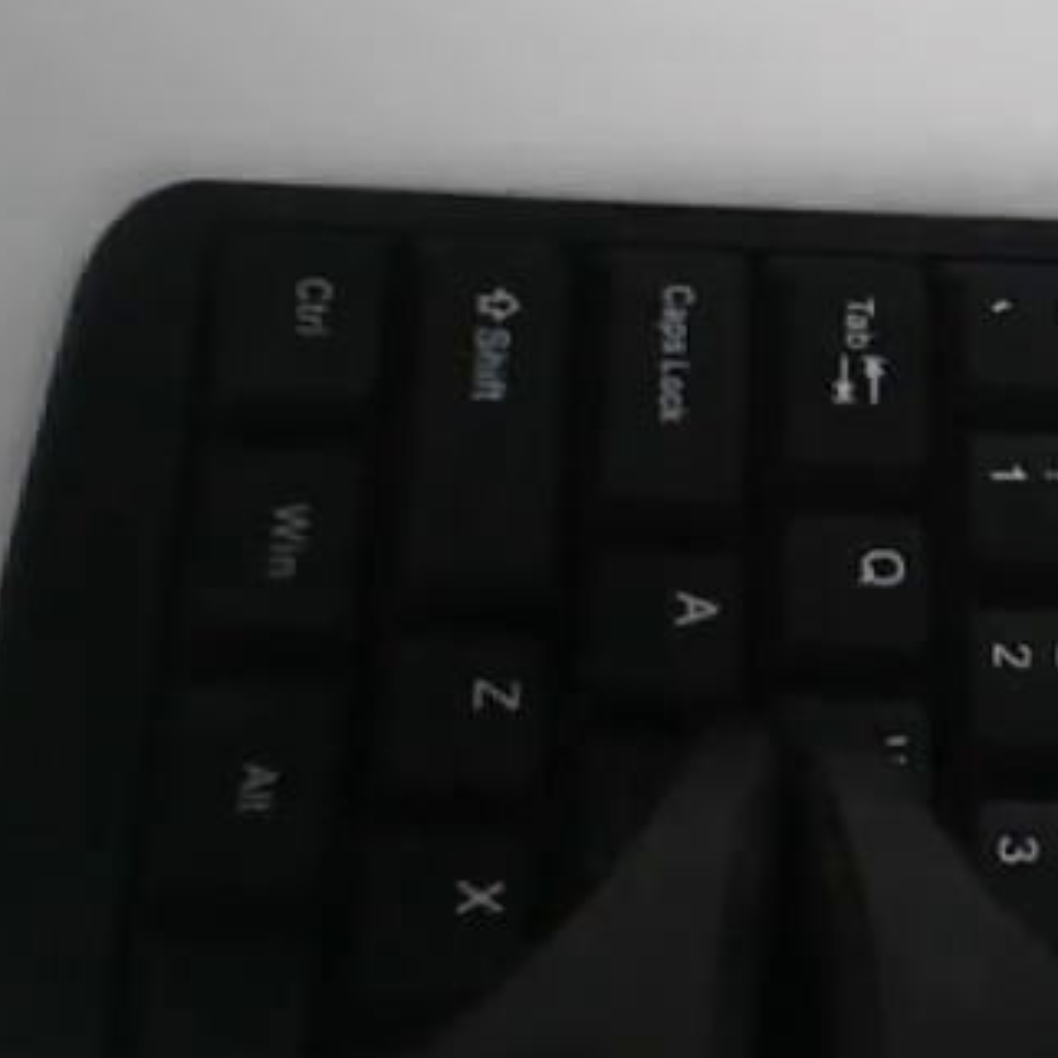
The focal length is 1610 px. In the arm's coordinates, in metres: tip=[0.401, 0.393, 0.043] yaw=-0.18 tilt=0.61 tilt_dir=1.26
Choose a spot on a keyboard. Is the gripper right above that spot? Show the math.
Keyboard: at (435, 501)
Spot straight below the gripper: (722, 910)
Error right in the image ~ -0.031 m
Error up in the image ~ 0.039 m
Image right, in the arm's axes = (cos(yaw), sin(yaw)) = (cos(-0.18), sin(-0.18)) = (0.984, -0.179)
Image up, in the arm's axes = (-sin(yaw), cos(yaw)) = (0.179, 0.984)
Move = error right * image right + error up * image up = -0.031 * (0.984, -0.179) + 0.039 * (0.179, 0.984) = (-0.024, 0.044) m
Target = tip + move = (0.401, 0.393) + (-0.024, 0.044) = (0.377, 0.437) m
Length of the move = sqrt((-0.024)**2 + 0.044**2) = 0.050 m
Lined up (within 0.02 m)? 0.050 >= 0.02, so no
